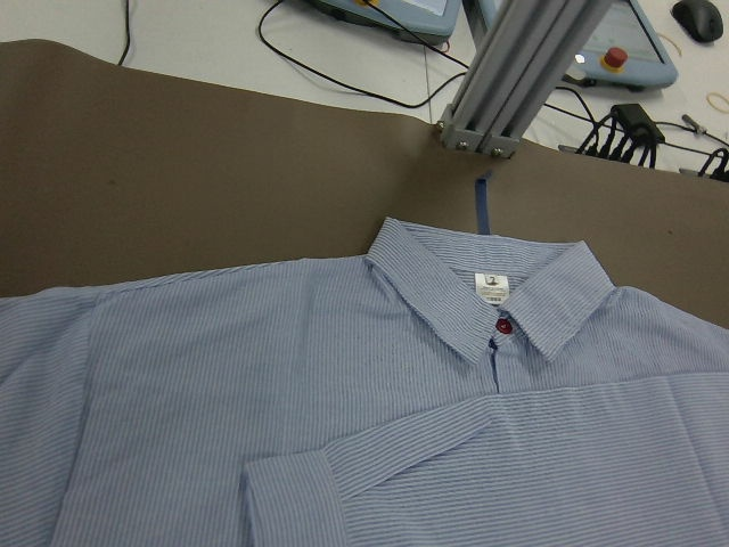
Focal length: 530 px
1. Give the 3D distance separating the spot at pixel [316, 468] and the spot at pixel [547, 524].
Approximately 14.1 centimeters.
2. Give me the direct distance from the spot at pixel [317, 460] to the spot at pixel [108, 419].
Approximately 11.5 centimeters.
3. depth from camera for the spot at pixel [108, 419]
Approximately 28.4 centimeters.
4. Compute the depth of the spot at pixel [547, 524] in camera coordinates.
Approximately 31.0 centimeters.
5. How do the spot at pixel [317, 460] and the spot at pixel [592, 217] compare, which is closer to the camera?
The spot at pixel [317, 460].
